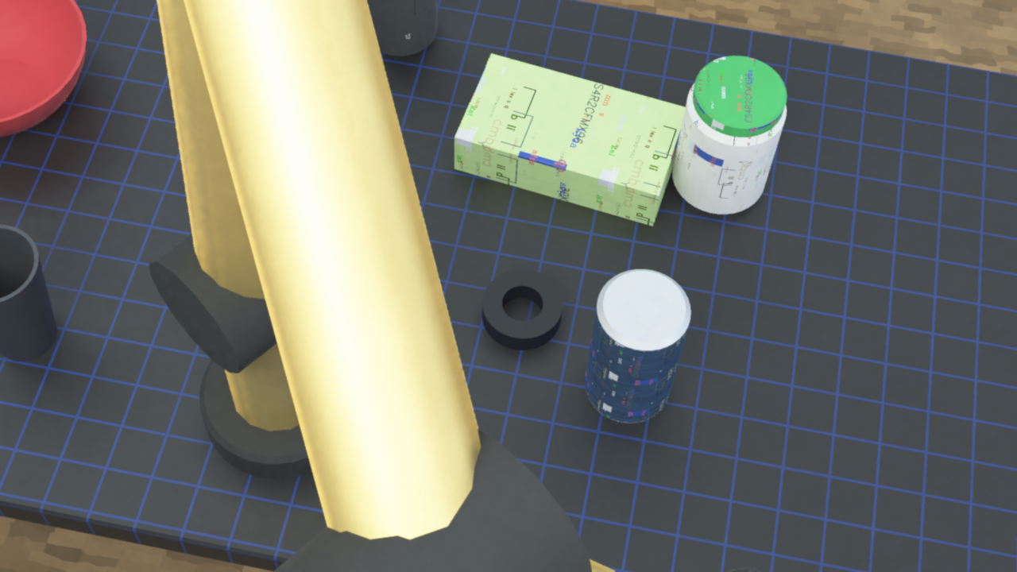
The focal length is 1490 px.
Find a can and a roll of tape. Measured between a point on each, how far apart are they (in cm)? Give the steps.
Can: at (636, 345), depth ≈ 102.9 cm
Roll of tape: at (516, 329), depth ≈ 114.8 cm
Offset in the image plane ≈ 8.2 cm
Depth offset = 114.8 - 102.9 = 11.9 cm
Straight-line distance = √(offset in the image plane² + depth offset²) = √(8.2² + 11.9²) = 14.5 cm
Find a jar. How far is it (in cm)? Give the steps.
Location: (729, 134)
Edge pixels: (704, 211), (751, 58)
Size in pixels = √((751 - 704)² + (211 - 58)²) = 160 px
Actual size ≈ 13.2 cm
Distance = focal length × actual size / size in pixels = 1490 × 13.2 / 160 = 122.9 cm
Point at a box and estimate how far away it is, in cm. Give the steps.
Location: (570, 139)
Edge pixels: (467, 109), (671, 167)
Size in pixels = √((671 - 467)² + (167 - 109)²) = 212 px
Actual size ≈ 17.3 cm
Distance = focal length × actual size / size in pixels = 1490 × 17.3 / 212 = 121.6 cm
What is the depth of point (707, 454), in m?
1.12
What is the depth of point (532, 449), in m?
1.12
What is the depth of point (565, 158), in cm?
120.1
